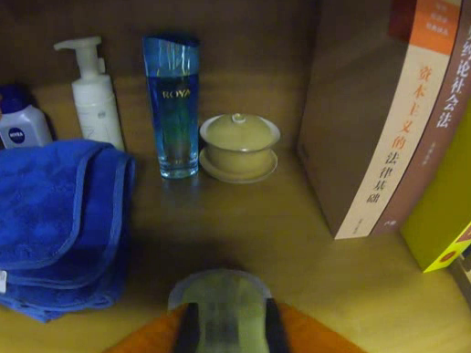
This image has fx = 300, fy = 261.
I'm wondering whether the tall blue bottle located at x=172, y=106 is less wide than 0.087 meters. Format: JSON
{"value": true}
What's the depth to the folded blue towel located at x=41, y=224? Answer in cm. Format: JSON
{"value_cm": 19.1}
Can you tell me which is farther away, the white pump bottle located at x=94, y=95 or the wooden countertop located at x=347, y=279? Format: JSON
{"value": "white pump bottle"}
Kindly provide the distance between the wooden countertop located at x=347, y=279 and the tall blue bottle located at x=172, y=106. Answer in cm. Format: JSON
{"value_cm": 25.1}
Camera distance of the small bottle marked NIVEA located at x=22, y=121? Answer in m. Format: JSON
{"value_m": 0.282}
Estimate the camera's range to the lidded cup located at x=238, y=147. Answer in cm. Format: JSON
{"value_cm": 29.6}
